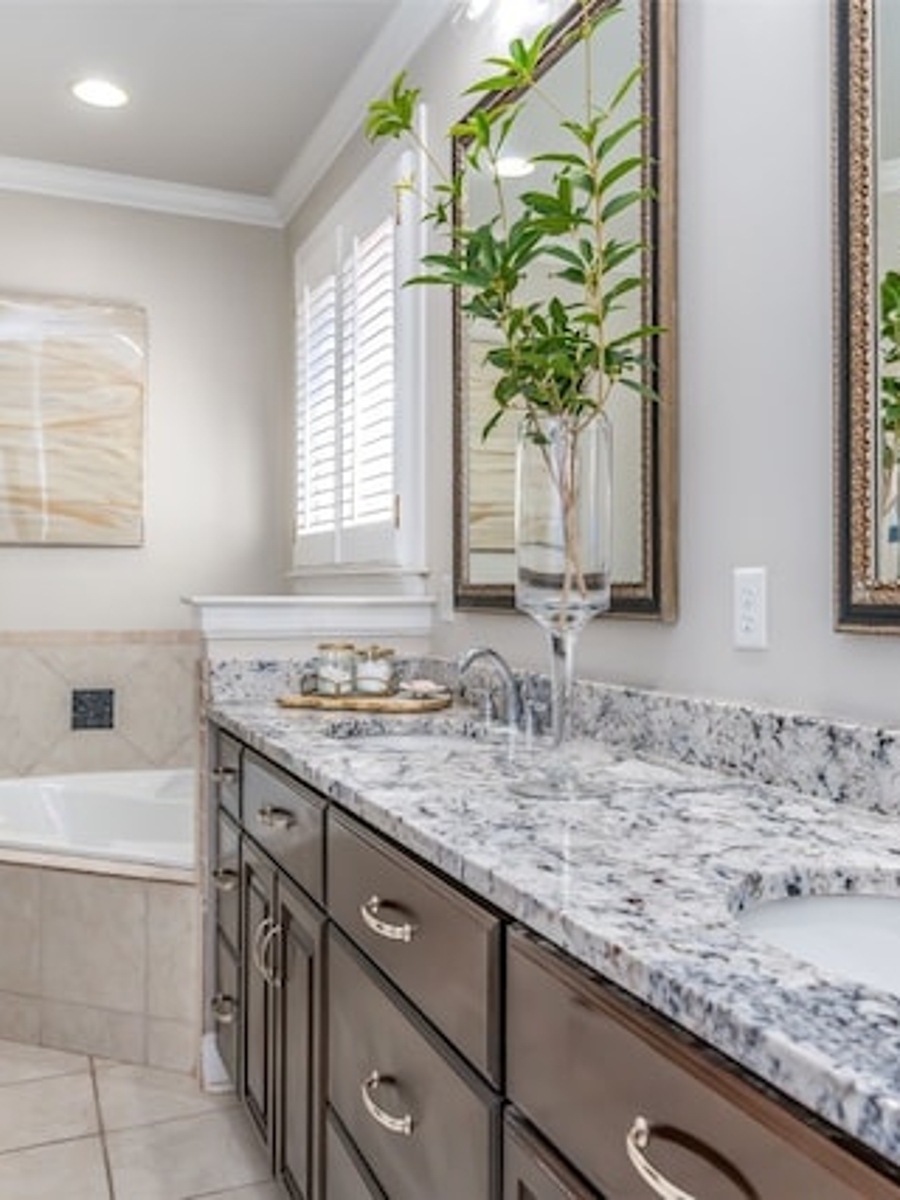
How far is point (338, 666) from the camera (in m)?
2.426
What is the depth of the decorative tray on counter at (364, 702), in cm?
228.3
